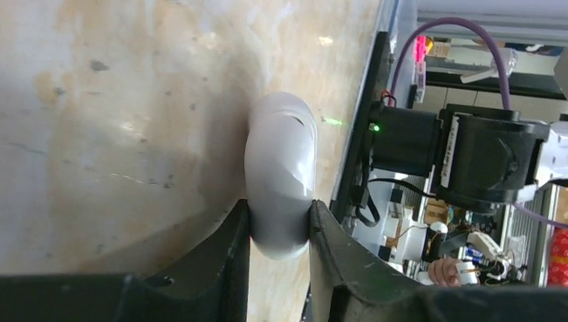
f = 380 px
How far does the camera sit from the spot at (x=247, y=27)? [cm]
13.8 centimetres
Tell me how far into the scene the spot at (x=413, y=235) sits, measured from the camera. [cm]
100.7 centimetres
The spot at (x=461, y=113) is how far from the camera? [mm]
323 millimetres
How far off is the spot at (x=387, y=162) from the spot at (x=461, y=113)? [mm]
76 millimetres
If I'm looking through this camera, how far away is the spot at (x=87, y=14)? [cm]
7.7 centimetres
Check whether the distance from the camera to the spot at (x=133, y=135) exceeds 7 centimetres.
yes
